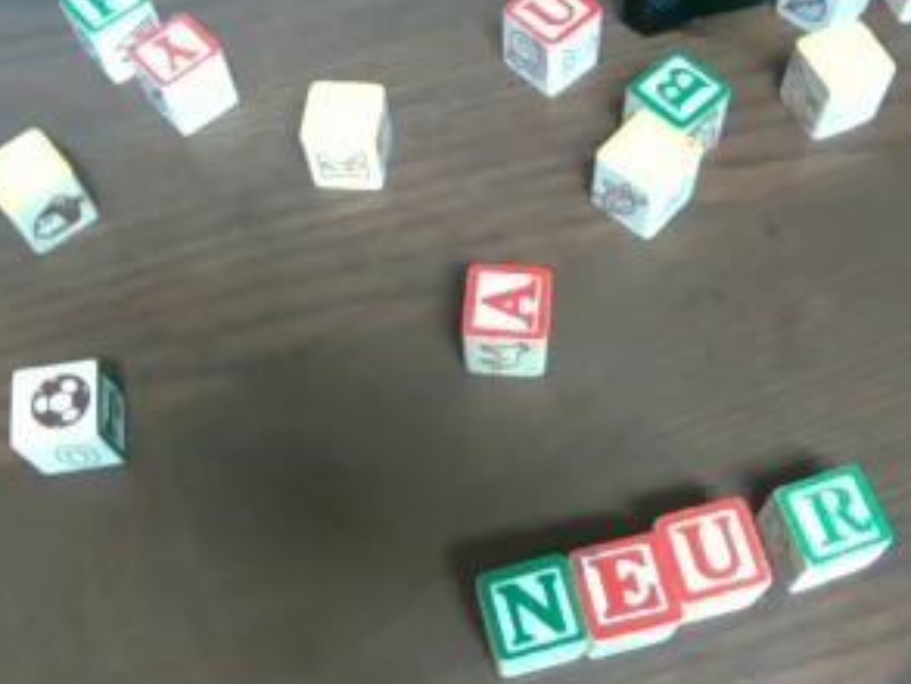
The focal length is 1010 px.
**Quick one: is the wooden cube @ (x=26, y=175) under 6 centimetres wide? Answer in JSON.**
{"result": true}

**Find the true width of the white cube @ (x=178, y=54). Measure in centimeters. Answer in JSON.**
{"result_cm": 3.6}

